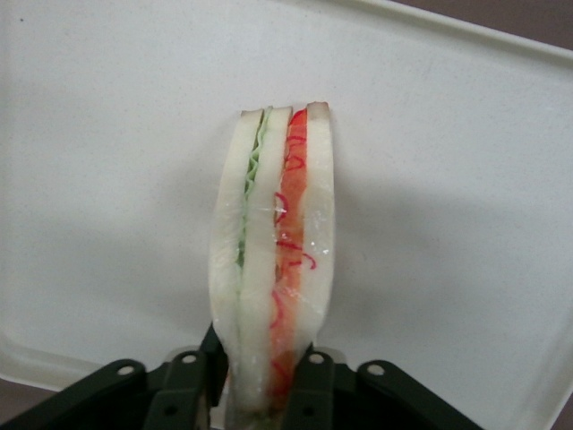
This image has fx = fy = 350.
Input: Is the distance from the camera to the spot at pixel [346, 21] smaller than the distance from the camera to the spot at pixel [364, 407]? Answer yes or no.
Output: No
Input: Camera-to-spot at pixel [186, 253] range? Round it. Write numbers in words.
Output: Eight inches
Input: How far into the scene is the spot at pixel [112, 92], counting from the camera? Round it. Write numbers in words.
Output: Seven inches
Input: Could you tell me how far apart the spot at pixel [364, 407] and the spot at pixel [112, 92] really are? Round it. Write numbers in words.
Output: Seven inches
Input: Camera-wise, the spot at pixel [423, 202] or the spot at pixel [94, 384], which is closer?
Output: The spot at pixel [94, 384]
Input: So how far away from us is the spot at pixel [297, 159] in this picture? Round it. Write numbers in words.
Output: Six inches
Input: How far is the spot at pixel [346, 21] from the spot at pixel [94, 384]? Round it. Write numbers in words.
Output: Seven inches
